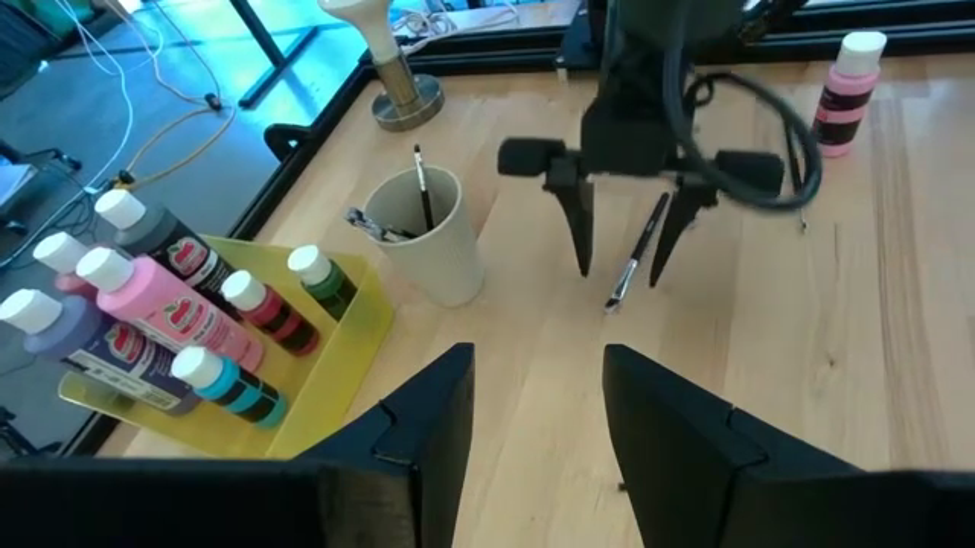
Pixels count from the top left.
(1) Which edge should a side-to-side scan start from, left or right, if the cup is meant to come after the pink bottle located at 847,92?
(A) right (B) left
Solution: (A) right
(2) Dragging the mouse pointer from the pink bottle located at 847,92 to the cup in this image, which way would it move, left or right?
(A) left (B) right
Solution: (A) left
